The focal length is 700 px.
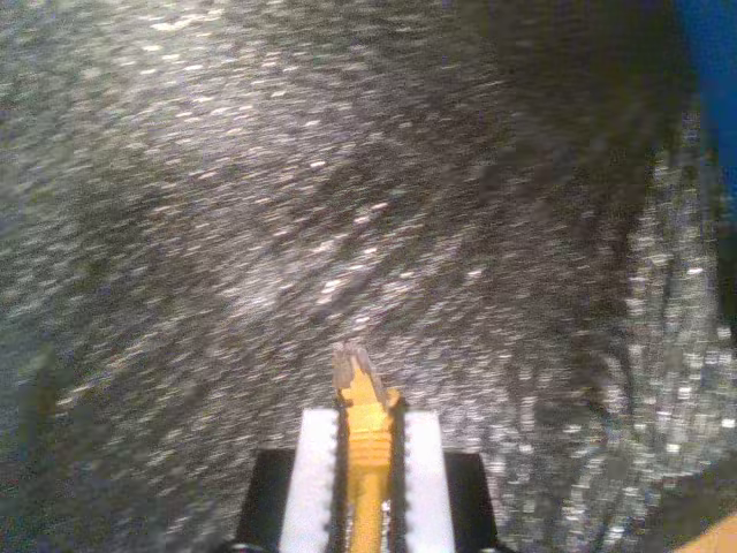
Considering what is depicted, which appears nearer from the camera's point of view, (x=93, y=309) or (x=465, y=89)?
(x=93, y=309)

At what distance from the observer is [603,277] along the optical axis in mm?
309

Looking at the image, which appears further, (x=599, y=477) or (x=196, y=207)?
(x=599, y=477)

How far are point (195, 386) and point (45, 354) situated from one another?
56 millimetres

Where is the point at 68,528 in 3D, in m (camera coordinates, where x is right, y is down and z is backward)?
(-0.116, 0.095, -0.266)

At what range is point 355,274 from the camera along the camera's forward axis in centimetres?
28.7

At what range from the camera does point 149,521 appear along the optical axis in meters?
0.27

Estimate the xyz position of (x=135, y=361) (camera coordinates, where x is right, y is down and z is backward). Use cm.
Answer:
(-9.3, 3.3, -27.0)

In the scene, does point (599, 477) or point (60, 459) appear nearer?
point (60, 459)

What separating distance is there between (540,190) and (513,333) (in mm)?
63

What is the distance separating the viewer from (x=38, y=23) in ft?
0.86

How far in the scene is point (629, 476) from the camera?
0.31 m

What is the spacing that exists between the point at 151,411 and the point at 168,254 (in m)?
0.06

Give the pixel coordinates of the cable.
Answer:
(365, 461)

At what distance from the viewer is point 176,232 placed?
27.3 centimetres

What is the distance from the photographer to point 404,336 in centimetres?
29.1

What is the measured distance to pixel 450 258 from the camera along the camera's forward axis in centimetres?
29.5

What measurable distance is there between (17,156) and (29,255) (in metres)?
0.04
